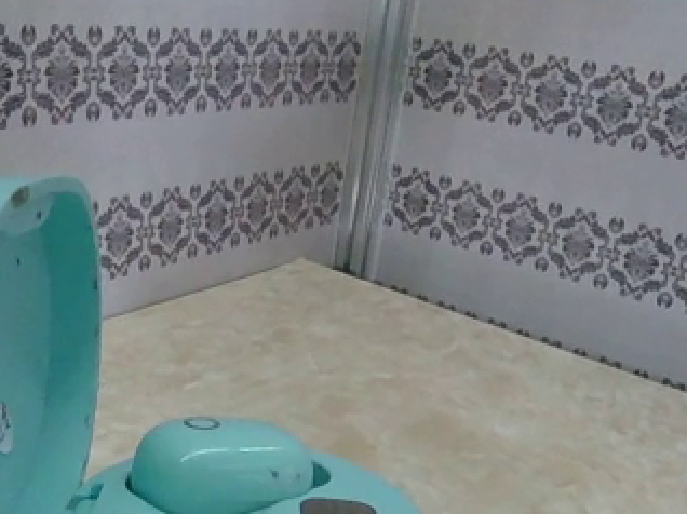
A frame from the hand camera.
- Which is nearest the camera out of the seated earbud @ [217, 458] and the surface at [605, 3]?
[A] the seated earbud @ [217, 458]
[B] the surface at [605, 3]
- A
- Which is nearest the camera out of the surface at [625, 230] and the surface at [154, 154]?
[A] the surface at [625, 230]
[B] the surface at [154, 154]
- B
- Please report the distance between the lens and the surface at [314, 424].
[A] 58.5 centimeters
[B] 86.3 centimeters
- A
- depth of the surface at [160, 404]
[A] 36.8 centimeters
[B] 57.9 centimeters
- B
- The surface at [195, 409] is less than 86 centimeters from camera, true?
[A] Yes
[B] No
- A
